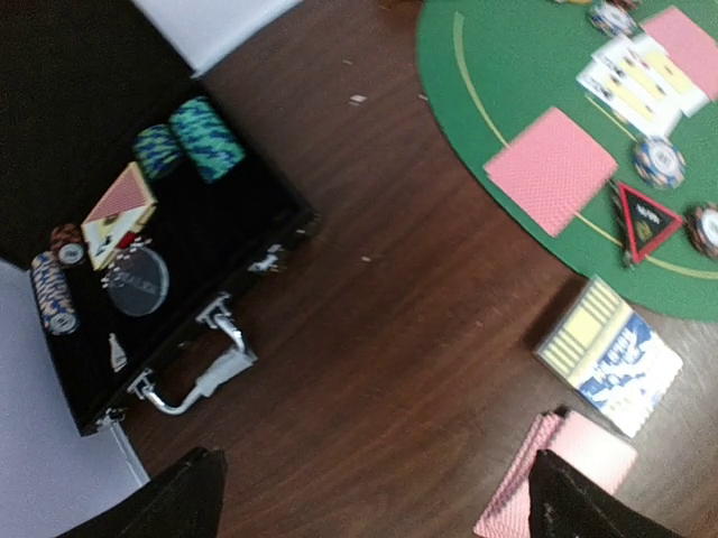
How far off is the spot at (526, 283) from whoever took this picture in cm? 24 cm
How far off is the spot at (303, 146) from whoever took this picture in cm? 30 cm
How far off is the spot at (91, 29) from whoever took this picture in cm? 22 cm
